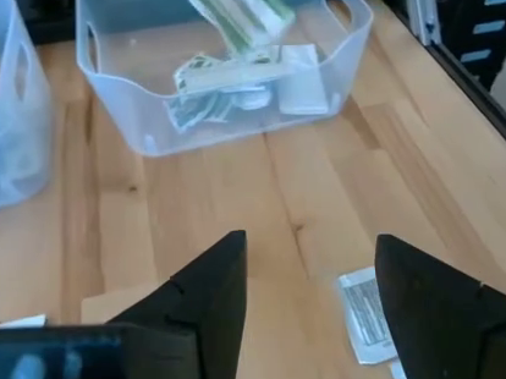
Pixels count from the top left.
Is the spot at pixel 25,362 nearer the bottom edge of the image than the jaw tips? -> Yes.
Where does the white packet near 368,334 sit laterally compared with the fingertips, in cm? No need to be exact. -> Approximately 4 centimetres right.
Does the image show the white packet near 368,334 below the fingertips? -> Yes.
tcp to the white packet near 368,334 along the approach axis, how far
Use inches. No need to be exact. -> About 3 inches.
